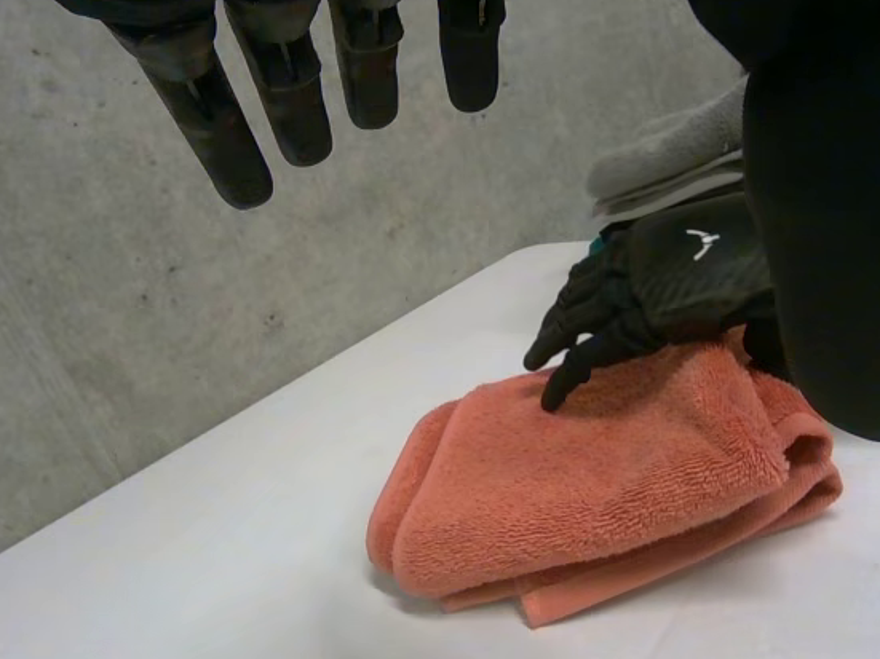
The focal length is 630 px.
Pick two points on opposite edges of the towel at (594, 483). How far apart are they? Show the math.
Physical size: about 10.3 cm
Edge pixels: (563, 405), (637, 588)
Size in pixels = sqrt((637 - 563)^2 + (588 - 405)^2) = 197 px
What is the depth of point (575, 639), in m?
0.281
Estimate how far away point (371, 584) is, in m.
0.352
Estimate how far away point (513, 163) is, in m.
0.992
